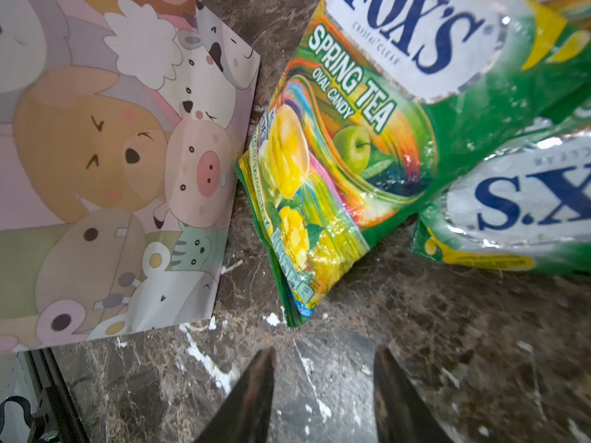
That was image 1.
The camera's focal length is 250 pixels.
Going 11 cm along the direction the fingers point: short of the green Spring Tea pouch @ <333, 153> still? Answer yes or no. no
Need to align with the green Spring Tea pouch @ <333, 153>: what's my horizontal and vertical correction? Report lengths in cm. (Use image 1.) right by 0.6 cm and up by 6.2 cm
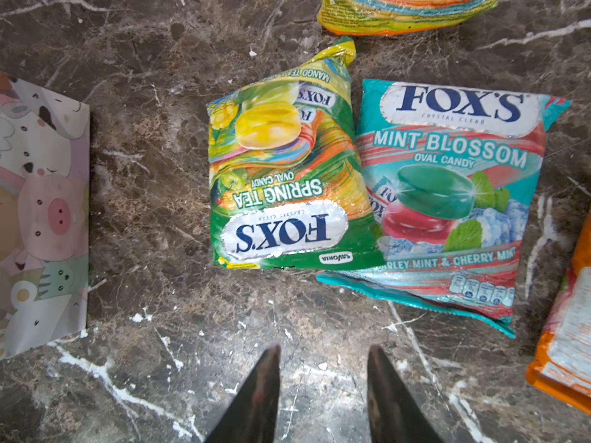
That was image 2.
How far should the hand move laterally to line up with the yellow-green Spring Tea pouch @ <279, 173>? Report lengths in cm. left by 2.8 cm
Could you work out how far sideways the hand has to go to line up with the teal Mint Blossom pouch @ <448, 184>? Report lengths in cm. right by 8.2 cm
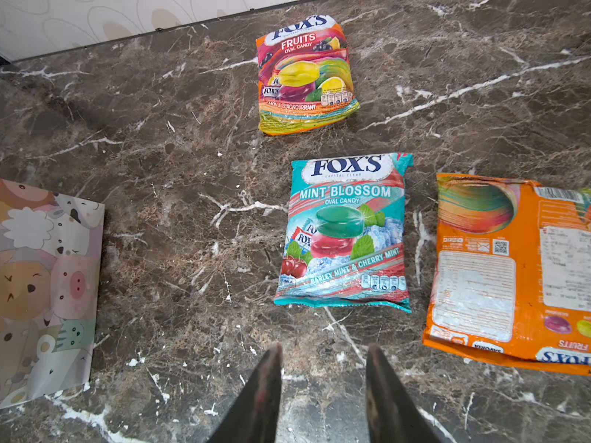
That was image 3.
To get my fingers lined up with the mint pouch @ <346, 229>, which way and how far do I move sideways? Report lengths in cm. right by 2.5 cm
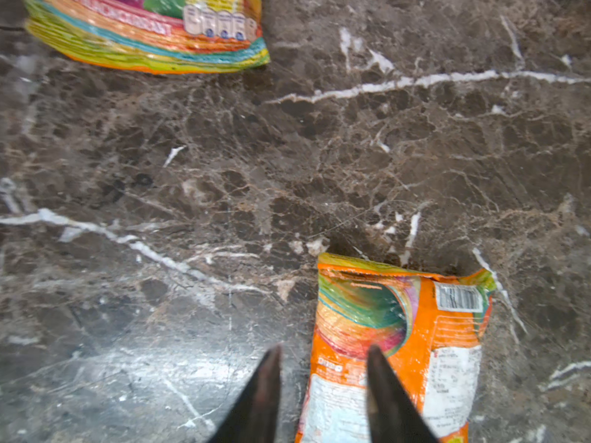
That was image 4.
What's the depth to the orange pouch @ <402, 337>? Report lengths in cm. about 14.8 cm
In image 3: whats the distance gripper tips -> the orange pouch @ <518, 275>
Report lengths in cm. about 18.7 cm
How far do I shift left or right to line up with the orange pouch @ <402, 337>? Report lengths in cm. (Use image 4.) right by 4.9 cm
